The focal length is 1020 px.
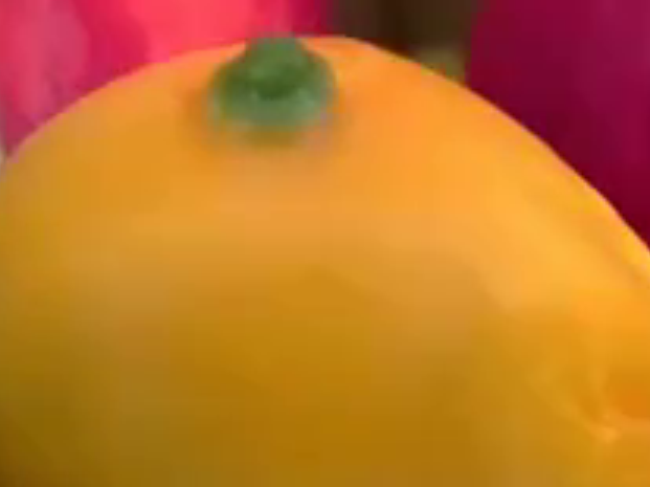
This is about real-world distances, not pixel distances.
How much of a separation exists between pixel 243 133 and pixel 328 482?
2.3cm

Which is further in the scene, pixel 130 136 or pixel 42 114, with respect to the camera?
pixel 42 114

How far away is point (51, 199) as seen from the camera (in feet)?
0.225

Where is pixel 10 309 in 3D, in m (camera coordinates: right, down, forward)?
(-0.021, 0.004, 0.067)

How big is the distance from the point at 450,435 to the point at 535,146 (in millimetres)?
23

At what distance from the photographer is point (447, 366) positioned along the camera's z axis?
63mm

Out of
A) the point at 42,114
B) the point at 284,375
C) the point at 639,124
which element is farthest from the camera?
the point at 42,114

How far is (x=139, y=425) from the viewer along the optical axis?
0.209 feet

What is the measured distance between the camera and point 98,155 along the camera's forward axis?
69 mm

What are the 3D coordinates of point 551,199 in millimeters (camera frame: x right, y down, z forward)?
(15, -3, 69)

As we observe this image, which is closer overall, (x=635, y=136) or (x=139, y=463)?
(x=139, y=463)

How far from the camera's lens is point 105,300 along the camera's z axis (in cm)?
6.5

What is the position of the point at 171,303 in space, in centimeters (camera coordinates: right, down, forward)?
(-1.0, 0.4, 6.4)

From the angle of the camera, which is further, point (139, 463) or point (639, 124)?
point (639, 124)

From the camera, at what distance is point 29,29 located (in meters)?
0.140

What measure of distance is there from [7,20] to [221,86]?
0.082 metres

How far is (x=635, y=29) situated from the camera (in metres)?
0.104

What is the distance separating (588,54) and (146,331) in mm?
64

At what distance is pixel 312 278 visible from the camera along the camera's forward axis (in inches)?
2.51

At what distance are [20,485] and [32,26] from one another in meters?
0.088

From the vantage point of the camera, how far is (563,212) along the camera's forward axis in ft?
0.228

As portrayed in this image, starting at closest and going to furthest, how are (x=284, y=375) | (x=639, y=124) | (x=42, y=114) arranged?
(x=284, y=375) → (x=639, y=124) → (x=42, y=114)
